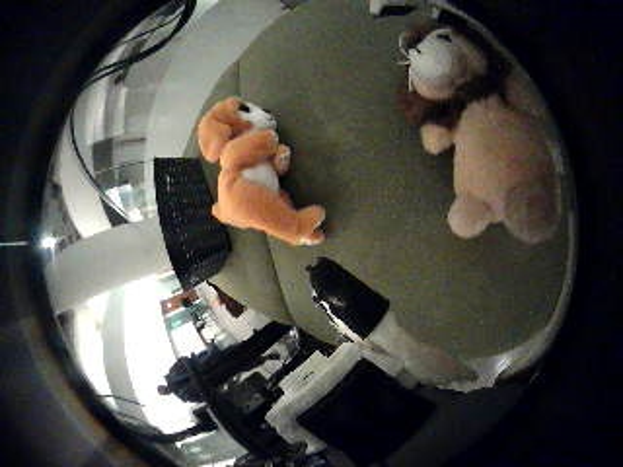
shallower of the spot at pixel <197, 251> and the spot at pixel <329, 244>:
The spot at pixel <329, 244>.
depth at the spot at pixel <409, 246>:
4.9 inches.
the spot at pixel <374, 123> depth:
4.4 inches.
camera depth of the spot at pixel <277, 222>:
5.3 inches.
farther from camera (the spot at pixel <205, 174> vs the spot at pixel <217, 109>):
The spot at pixel <205, 174>.
